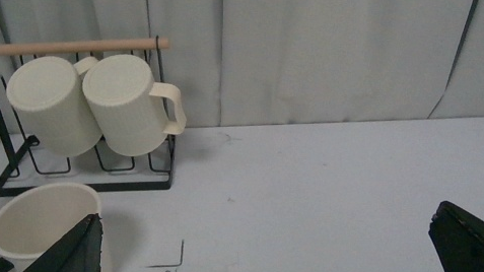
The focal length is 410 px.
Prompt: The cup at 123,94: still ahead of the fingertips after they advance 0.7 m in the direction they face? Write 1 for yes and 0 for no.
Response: 0

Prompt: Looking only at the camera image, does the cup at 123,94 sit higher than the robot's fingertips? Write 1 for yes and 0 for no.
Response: 1

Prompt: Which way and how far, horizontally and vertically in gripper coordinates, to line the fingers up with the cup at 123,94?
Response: left: 0.106 m / down: 0.110 m

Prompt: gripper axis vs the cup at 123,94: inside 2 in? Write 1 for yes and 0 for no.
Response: 0

